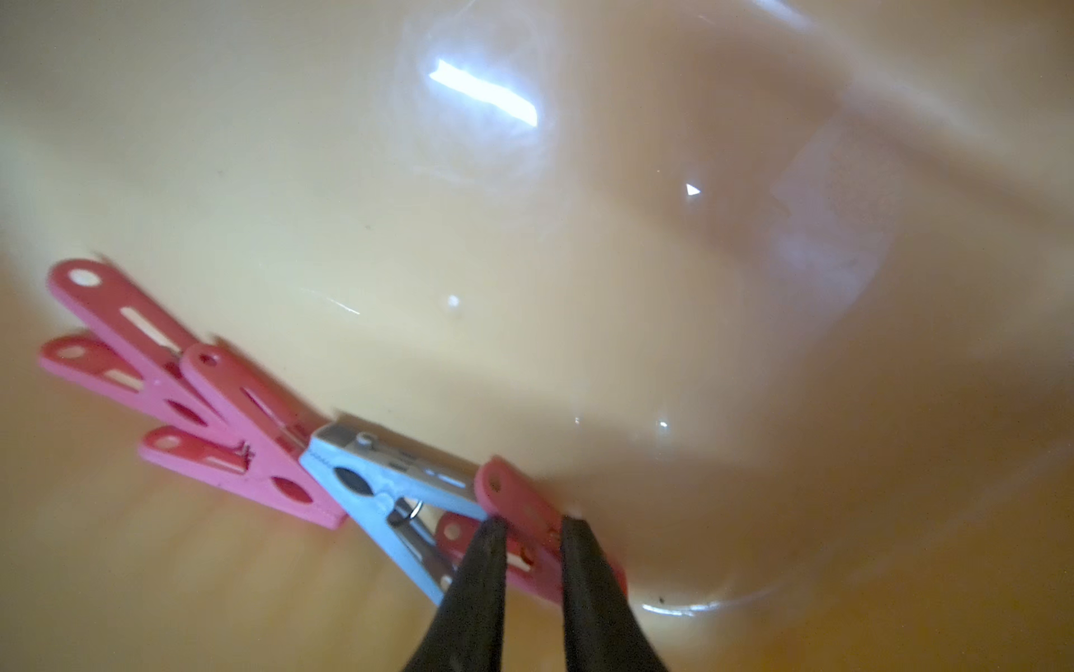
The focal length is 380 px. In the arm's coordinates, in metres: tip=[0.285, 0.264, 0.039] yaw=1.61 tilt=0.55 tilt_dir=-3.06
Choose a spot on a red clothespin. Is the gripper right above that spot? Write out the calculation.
Red clothespin: at (232, 442)
Spot straight below the gripper: (534, 543)
Gap right in the image ≈ -0.090 m
Gap up in the image ≈ 0.020 m
Image right, in the arm's axes = (cos(yaw), sin(yaw)) = (cos(1.61), sin(1.61)) = (-0.039, 0.999)
Image up, in the arm's axes = (-sin(yaw), cos(yaw)) = (-0.999, -0.039)
Move = gap right × image right + gap up × image up = -0.090 × (-0.039, 0.999) + 0.020 × (-0.999, -0.039) = (-0.016, -0.091) m
New position = tip + move = (0.285, 0.264) + (-0.016, -0.091) = (0.269, 0.173) m
Length of the move = √((-0.016)² + (-0.091)²) = 0.092 m
Lined up (within 0.02 m)? 0.092 ≥ 0.02, so no
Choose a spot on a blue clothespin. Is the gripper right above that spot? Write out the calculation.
Blue clothespin: at (371, 477)
Spot straight below the gripper: (534, 543)
Gap right in the image ≈ -0.044 m
Gap up in the image ≈ 0.014 m
Image right, in the arm's axes = (cos(yaw), sin(yaw)) = (cos(1.61), sin(1.61)) = (-0.039, 0.999)
Image up, in the arm's axes = (-sin(yaw), cos(yaw)) = (-0.999, -0.039)
Move = gap right × image right + gap up × image up = -0.044 × (-0.039, 0.999) + 0.014 × (-0.999, -0.039) = (-0.012, -0.045) m
New position = tip + move = (0.285, 0.264) + (-0.012, -0.045) = (0.273, 0.219) m
Length of the move = √((-0.012)² + (-0.045)²) = 0.047 m
Lined up (within 0.02 m)? 0.047 ≥ 0.02, so no
